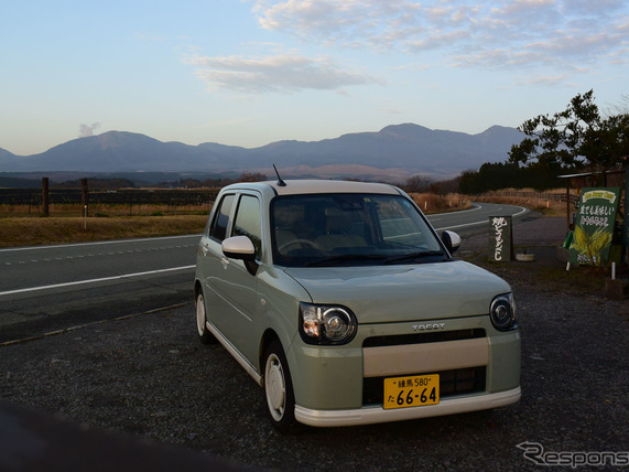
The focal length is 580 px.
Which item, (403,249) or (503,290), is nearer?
(503,290)

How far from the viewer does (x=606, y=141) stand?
15494 mm

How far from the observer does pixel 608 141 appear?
1541 cm

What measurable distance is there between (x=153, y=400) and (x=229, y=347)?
861 mm

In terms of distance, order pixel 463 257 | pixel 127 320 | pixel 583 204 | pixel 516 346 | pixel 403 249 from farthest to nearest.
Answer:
1. pixel 463 257
2. pixel 583 204
3. pixel 127 320
4. pixel 403 249
5. pixel 516 346

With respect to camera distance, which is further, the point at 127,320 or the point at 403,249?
the point at 127,320

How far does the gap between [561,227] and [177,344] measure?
74.3 feet

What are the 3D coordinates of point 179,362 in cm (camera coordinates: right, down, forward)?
(-137, 128, 593)

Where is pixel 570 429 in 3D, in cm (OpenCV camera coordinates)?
(183, 139, 423)

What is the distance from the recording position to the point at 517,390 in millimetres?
4091

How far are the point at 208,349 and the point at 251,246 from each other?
7.40ft

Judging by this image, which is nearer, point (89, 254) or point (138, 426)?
point (138, 426)

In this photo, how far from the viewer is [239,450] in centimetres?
390

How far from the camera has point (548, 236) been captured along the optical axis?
2122 centimetres

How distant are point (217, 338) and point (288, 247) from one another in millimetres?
1576

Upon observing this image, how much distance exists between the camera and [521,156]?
17.5 meters

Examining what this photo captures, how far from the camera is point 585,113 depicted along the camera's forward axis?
1627 cm

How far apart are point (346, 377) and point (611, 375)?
3.12 m

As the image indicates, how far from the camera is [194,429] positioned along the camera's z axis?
4229mm

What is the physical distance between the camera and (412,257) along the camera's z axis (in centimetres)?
488

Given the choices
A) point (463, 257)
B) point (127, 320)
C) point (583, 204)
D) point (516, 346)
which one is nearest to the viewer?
point (516, 346)

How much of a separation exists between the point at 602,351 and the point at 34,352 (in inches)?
239

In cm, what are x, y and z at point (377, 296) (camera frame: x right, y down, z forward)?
(41, 39, 382)
